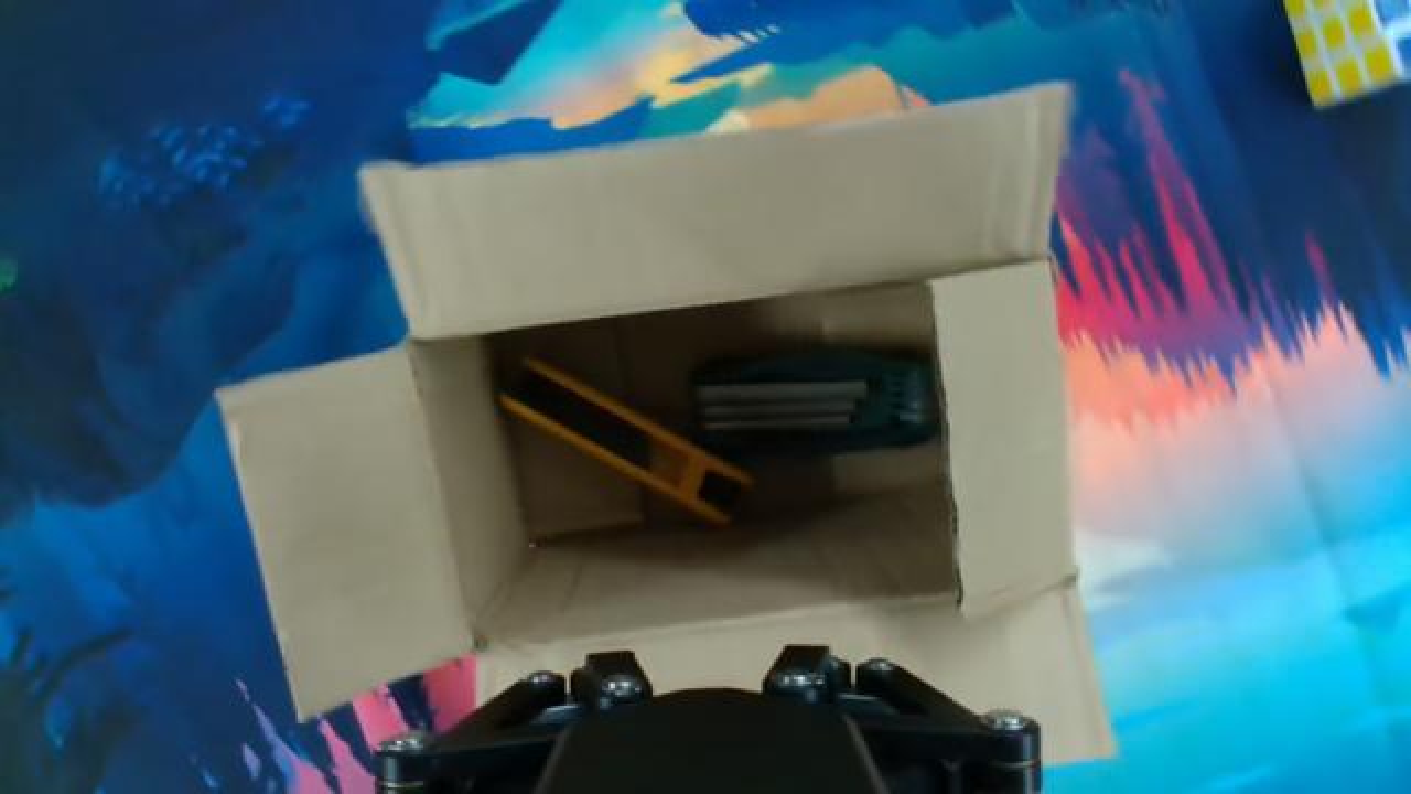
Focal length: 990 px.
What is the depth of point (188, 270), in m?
0.451
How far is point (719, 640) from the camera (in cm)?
33.2
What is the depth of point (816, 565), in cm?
37.8
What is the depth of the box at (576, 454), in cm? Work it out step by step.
Actual size: about 25.0 cm
Opposite edges: (242, 477), (1062, 423)
Apparent size = sqrt((1062 - 242)^2 + (477 - 423)^2) = 822 px
Distance from the camera = focal length * actual size / apparent size = 990 * 25.0 / 822 = 30.1 cm
